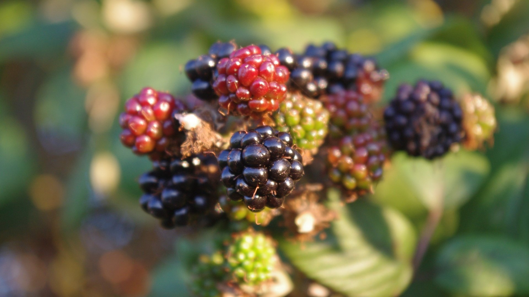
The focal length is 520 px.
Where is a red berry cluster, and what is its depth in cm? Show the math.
Pixel: (251, 82)
Opposite edges: (214, 81), (284, 83)
Size in the image = √((284 − 214)² + (83 − 81)²) = 70 px
Physical size ≈ 1.7 cm
Depth = focal length × physical size / size in the image = 520 × 1.7 / 70 = 12.6 cm
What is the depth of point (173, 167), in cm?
13.6
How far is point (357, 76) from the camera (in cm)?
15.7
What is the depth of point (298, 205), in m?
0.144
